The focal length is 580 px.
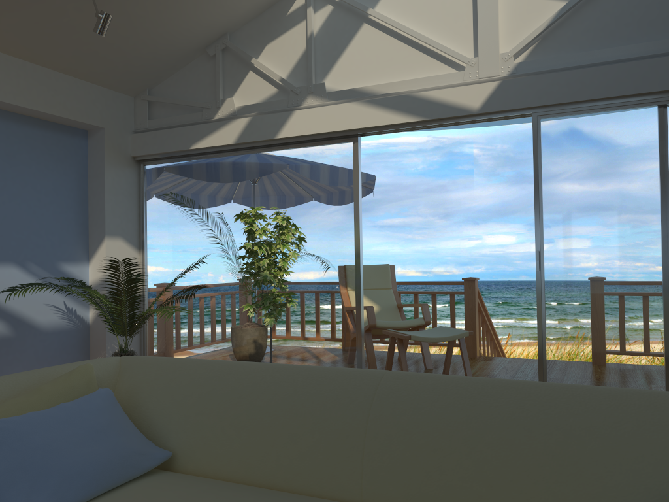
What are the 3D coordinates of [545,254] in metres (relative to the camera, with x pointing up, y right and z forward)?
(-0.02, 1.38, 3.80)

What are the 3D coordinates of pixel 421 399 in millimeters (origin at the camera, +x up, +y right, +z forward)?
(-429, 253, 1680)

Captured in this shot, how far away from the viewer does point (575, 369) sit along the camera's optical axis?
3718mm

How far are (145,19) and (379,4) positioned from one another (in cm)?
177

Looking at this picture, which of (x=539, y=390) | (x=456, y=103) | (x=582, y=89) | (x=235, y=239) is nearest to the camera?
(x=539, y=390)

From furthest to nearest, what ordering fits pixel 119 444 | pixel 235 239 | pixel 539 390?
pixel 235 239
pixel 119 444
pixel 539 390

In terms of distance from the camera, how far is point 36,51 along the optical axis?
14.0ft

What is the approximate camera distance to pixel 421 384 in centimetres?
173

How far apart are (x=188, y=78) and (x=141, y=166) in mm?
921

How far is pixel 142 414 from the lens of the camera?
6.62 ft

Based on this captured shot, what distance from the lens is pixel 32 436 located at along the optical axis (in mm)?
1614

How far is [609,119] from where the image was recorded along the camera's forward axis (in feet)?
12.0

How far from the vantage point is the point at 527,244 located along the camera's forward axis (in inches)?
399

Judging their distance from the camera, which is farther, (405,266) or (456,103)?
(405,266)

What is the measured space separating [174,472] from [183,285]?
3402 millimetres

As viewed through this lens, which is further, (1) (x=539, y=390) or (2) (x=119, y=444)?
(2) (x=119, y=444)

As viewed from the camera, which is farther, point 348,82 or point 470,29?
point 348,82

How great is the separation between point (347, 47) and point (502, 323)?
7094mm

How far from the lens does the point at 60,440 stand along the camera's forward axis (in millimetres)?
1649

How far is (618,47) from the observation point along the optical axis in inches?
142

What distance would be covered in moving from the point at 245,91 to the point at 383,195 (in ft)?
20.1

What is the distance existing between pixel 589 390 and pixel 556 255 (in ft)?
7.75

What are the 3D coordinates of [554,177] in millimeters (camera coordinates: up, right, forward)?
(480, 1437, 3786)
